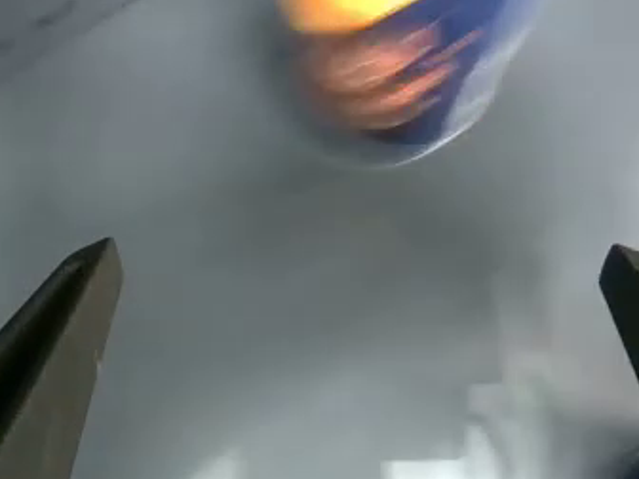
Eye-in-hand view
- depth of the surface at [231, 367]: 20.1 centimetres
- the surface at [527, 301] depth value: 20.5 centimetres
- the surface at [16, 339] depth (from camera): 9.4 centimetres
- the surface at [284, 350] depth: 20.3 centimetres
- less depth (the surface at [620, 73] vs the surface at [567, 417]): the surface at [567, 417]
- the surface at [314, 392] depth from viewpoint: 19.8 centimetres
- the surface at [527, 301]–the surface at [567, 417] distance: 3.9 centimetres
